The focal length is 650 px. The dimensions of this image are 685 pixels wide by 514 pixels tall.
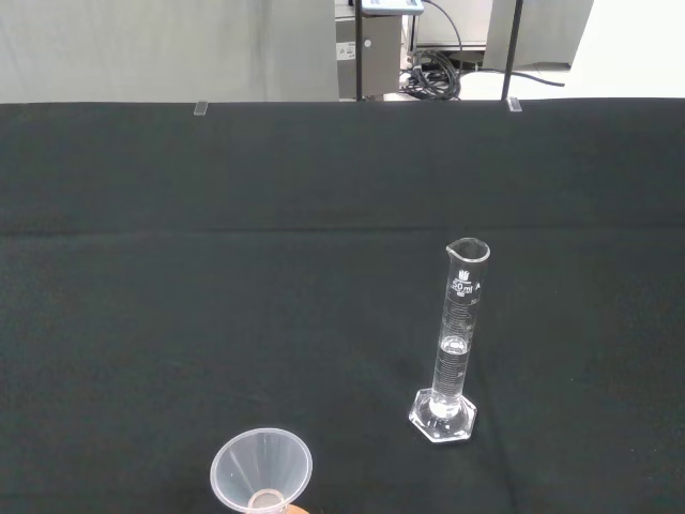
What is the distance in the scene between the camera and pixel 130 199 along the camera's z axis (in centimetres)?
85.4

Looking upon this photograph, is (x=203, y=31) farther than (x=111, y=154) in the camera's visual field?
Yes

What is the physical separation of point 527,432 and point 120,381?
38.1cm

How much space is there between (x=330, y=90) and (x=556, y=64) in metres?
0.81

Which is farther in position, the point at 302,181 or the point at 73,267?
the point at 302,181

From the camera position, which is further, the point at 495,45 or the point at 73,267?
the point at 495,45

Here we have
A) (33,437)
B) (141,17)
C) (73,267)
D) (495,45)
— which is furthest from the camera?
(495,45)

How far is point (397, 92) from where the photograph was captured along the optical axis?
8.086ft

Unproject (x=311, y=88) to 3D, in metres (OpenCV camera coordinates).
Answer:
(-0.109, -0.557, 2.146)

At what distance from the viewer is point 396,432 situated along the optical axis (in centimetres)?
58.7

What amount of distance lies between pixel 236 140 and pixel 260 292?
1.101ft

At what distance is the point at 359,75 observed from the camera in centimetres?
209.8

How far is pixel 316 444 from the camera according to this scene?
57.5cm

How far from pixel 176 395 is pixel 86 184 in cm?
39.5

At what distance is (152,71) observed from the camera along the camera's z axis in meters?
2.06

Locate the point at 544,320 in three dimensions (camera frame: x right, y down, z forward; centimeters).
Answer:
(21.0, 6.6, 69.4)

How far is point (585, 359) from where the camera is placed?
0.65m

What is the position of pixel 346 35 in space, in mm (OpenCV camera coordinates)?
(3, -726, 2143)

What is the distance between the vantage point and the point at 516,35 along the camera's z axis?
2.09m

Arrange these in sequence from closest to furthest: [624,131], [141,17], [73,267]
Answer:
[73,267]
[624,131]
[141,17]

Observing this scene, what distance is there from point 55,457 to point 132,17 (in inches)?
66.52

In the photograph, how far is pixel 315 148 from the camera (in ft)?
3.14

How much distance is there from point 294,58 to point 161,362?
5.290 feet
